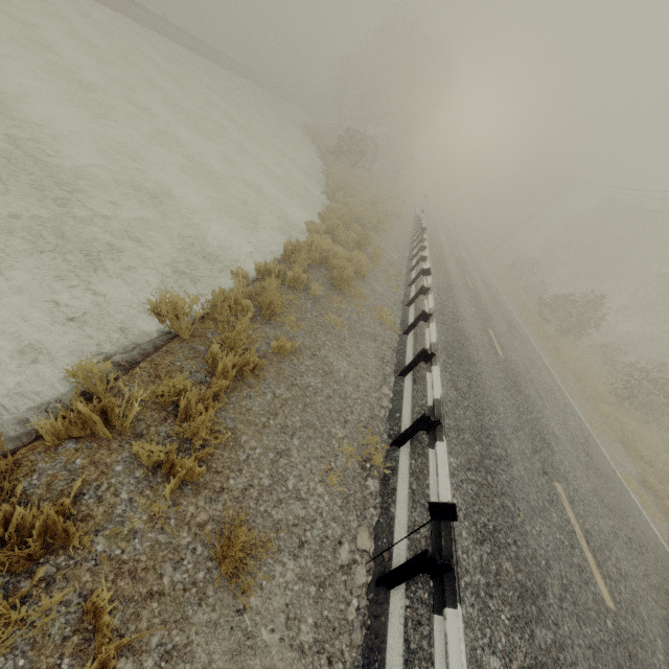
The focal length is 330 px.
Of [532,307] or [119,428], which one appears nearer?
[119,428]

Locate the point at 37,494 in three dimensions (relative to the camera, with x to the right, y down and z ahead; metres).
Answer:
(-2.39, 1.29, 2.69)

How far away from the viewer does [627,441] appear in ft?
41.4

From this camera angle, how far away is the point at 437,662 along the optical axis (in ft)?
8.84

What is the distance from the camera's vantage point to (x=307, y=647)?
286 centimetres

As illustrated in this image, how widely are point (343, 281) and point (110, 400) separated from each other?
6.26 metres

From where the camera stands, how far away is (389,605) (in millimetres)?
3342

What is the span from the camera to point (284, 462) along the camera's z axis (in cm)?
408

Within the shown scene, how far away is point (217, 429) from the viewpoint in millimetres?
3607

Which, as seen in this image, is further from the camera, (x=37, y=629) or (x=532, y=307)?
(x=532, y=307)

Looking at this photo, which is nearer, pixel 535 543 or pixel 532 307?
pixel 535 543

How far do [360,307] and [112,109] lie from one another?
1117cm

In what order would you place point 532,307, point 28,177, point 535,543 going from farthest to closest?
1. point 532,307
2. point 28,177
3. point 535,543

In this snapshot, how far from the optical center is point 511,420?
7902 mm

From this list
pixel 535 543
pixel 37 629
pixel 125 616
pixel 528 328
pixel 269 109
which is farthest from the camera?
pixel 269 109

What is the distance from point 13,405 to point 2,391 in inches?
9.2

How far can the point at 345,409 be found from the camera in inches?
214

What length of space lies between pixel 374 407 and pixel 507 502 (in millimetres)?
2610

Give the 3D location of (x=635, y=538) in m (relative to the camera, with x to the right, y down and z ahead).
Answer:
(6.24, 4.25, 6.95)

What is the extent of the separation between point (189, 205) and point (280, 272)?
12.5 ft

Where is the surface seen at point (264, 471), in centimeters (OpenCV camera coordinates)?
(-80, 158, 385)

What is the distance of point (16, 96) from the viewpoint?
853 centimetres
